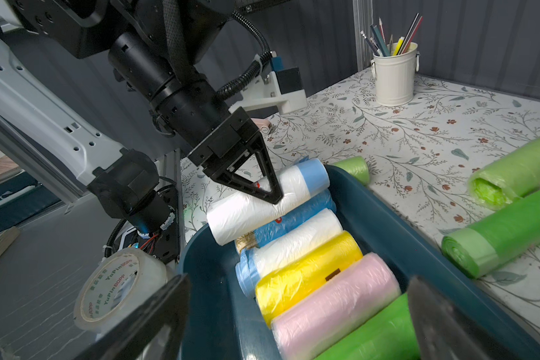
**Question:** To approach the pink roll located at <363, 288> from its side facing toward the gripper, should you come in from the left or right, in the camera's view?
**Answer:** left

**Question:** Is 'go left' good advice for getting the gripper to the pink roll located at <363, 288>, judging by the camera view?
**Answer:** no

